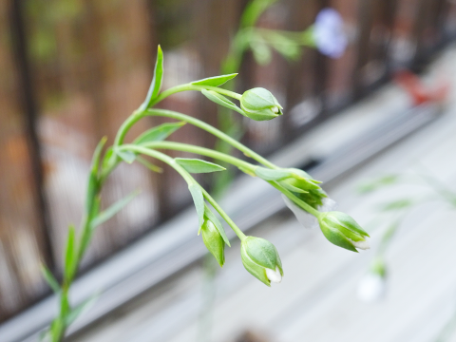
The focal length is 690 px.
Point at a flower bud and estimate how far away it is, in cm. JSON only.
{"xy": [213, 240], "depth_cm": 11.5}
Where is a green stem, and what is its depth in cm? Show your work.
Position in the image: (213, 132)
Edge pixels: (148, 109), (276, 166)
Size in pixels = √((276 - 148)² + (166 - 109)²) = 140 px
Real size ≈ 2.5 cm
Depth = focal length · real size / size in pixels = 690 · 2.5 / 140 = 12.3 cm
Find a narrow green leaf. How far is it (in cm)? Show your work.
Position in the image: (94, 176)
Edge pixels: (87, 212), (104, 137)
Size in pixels = √((104 - 87)² + (212 - 137)²) = 77 px
Real size ≈ 1.5 cm
Depth = focal length · real size / size in pixels = 690 · 1.5 / 77 = 13.4 cm
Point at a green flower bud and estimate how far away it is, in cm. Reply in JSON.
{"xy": [343, 231], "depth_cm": 11.8}
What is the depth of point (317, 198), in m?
0.12
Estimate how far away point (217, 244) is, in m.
0.12
